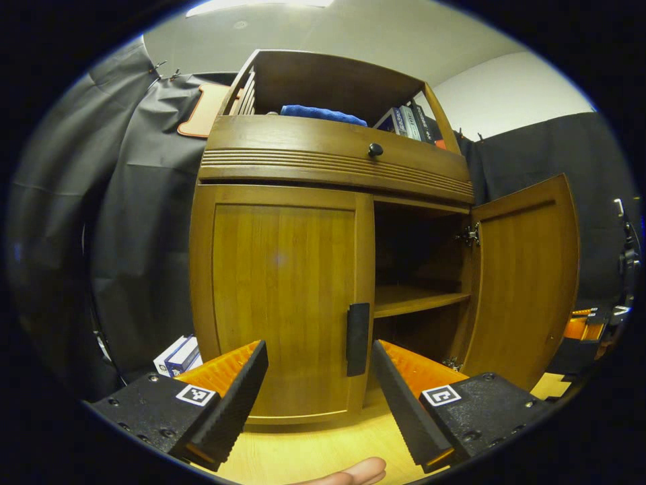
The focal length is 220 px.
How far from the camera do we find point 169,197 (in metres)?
0.51

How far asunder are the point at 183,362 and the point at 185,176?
0.58 metres

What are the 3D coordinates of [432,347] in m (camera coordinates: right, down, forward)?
(0.310, 0.333, 0.483)

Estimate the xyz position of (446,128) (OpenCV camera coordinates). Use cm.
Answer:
(36.0, -37.7, 46.8)

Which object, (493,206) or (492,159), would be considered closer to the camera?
(493,206)

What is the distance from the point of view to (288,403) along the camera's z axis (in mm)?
270

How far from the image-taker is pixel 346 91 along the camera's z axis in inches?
25.07

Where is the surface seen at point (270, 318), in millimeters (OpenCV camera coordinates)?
(-73, 121, 277)

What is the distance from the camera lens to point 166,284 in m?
0.49

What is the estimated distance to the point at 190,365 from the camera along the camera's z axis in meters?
0.26

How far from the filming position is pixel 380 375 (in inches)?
4.52

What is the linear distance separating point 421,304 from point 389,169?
0.29 meters

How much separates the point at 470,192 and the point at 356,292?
371mm

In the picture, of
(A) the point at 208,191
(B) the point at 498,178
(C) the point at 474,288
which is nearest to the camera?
(A) the point at 208,191

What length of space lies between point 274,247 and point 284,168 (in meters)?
0.13

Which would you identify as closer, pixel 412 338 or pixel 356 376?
pixel 356 376

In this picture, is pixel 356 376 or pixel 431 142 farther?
pixel 431 142

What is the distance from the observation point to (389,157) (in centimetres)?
35.7

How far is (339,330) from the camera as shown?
302 mm

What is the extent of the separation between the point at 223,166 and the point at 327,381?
42.0 cm

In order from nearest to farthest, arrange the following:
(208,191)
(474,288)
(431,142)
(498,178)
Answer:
(208,191), (474,288), (431,142), (498,178)

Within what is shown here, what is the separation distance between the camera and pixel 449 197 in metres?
0.38

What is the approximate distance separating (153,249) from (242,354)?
1.792 ft
